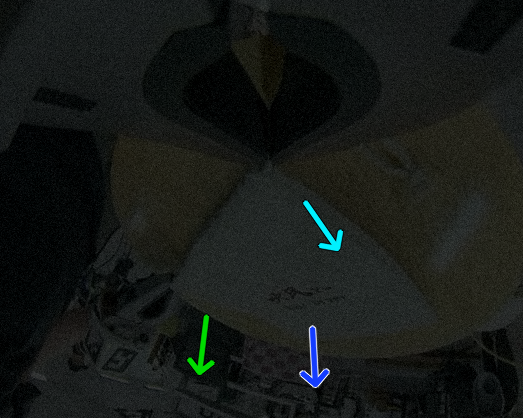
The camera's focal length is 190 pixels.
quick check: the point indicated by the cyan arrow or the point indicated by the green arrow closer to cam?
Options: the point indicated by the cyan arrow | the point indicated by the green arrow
the point indicated by the cyan arrow
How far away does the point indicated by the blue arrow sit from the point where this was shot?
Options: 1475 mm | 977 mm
977 mm
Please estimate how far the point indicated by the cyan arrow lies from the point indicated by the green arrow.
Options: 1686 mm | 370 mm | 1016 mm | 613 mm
1686 mm
